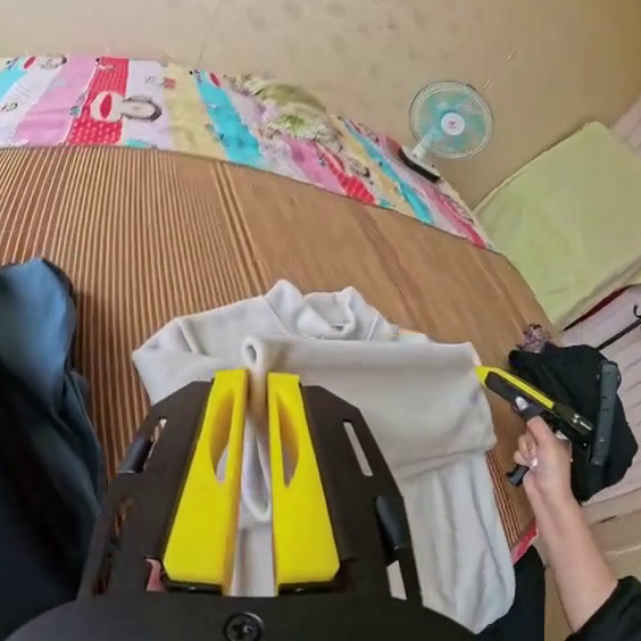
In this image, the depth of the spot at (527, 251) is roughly 178.3 centimeters.
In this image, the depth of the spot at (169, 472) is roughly 6.9 centimeters.
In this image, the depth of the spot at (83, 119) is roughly 44.6 centimeters.
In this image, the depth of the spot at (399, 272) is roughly 62.3 centimeters.
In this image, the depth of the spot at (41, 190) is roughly 30.9 centimeters.
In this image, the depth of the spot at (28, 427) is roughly 14.5 centimeters.
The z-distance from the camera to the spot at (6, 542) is 7.1 centimeters.
